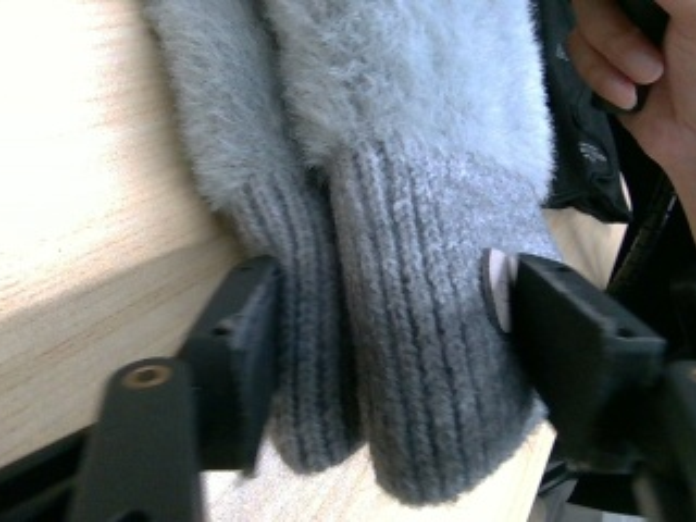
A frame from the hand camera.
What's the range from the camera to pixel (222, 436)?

6.9 cm.

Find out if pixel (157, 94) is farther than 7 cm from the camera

Yes.

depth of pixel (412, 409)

8.2 cm.

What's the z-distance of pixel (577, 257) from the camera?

29.2 cm.

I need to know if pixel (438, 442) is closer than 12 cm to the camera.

Yes.

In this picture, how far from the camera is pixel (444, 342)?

8.3 cm.

